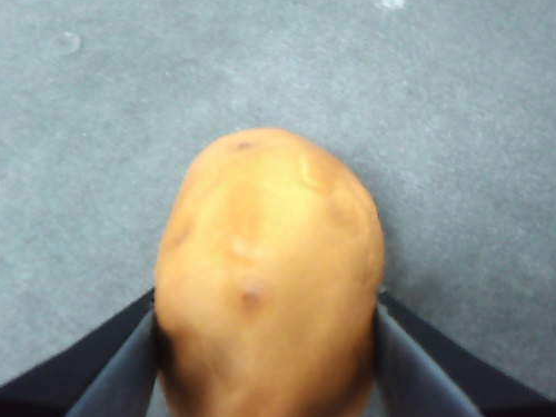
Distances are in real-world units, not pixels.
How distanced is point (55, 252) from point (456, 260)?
5.22 inches

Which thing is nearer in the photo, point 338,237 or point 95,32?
point 338,237

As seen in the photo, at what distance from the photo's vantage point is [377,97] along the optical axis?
7.75 inches

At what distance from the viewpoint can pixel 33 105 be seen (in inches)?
7.78

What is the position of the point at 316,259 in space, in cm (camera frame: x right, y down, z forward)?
(0.8, 1.1, 10.4)

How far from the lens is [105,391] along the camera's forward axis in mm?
89

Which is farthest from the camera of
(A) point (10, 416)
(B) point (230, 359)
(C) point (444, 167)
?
(C) point (444, 167)

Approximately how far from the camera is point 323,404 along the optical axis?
104 mm

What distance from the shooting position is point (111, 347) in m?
0.097

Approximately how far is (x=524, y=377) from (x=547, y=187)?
68 millimetres

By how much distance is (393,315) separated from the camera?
0.382 feet

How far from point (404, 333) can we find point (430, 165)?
3.52 inches

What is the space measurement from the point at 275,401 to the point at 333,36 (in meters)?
0.162

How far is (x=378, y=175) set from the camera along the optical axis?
0.589 feet

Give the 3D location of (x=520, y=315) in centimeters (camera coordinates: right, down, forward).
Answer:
(7.4, 3.3, 15.5)

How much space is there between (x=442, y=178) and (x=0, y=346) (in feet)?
0.507

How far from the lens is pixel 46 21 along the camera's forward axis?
220 millimetres

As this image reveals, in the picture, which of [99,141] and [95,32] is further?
[95,32]

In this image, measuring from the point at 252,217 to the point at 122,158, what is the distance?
0.097m

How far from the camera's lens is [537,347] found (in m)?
0.150

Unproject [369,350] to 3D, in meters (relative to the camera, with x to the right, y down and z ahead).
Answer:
(0.022, 0.033, 0.118)

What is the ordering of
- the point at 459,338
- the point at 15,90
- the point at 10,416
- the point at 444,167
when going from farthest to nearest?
the point at 15,90 → the point at 444,167 → the point at 459,338 → the point at 10,416

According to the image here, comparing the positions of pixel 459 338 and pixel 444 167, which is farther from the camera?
pixel 444 167
